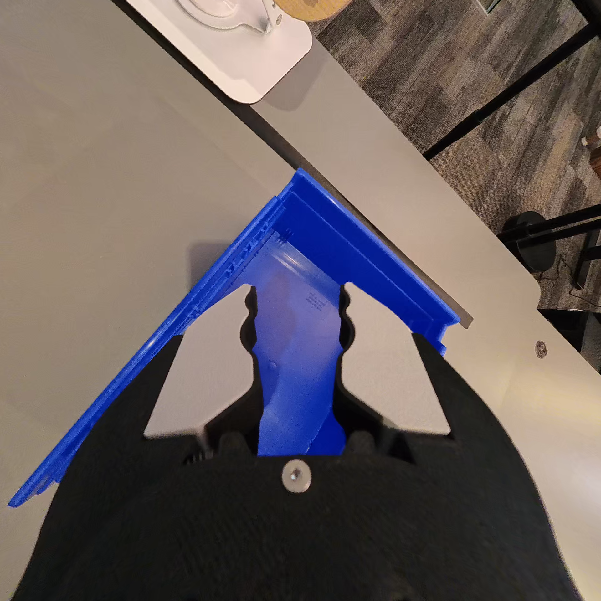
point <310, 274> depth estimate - 31.2 cm
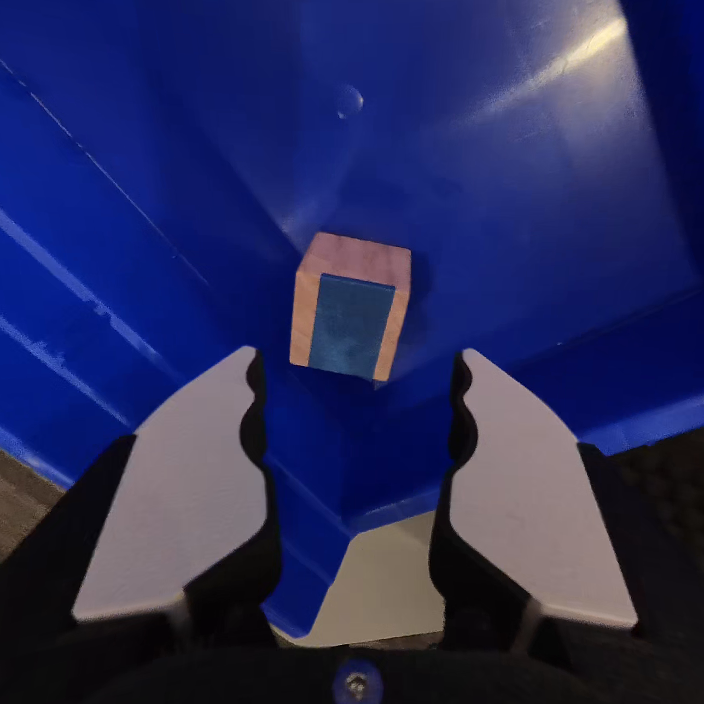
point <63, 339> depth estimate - 13.9 cm
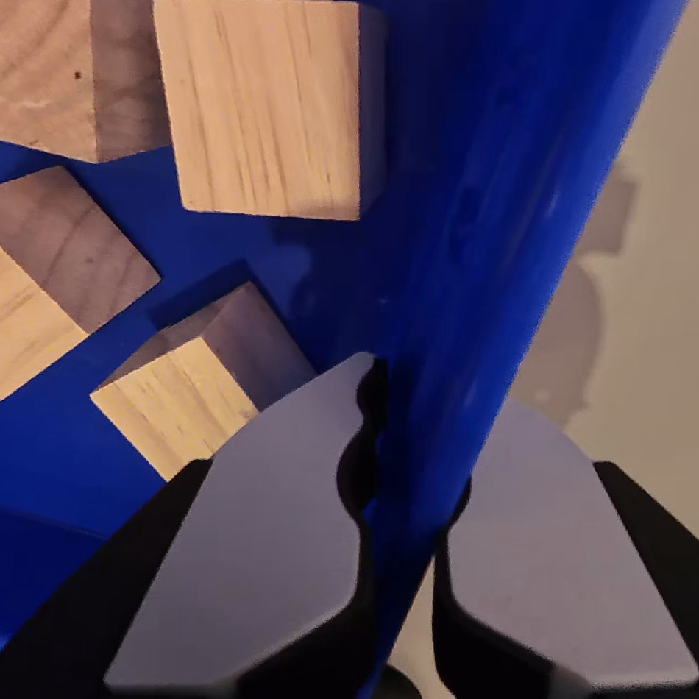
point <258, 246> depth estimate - 17.3 cm
